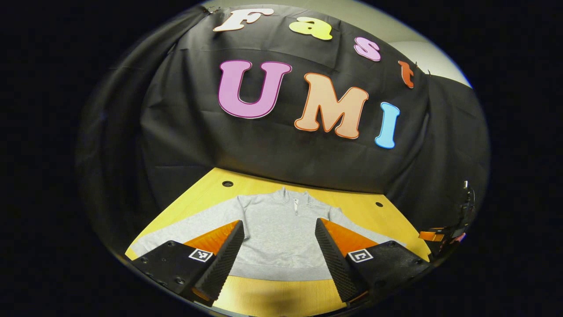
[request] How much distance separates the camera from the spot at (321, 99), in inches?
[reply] 21.1
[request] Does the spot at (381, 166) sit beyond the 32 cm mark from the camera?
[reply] Yes.
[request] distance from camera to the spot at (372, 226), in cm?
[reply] 45.3
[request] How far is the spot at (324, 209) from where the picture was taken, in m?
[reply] 0.534
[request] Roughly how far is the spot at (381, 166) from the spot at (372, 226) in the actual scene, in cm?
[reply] 40.0
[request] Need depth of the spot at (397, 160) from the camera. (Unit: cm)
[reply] 65.0
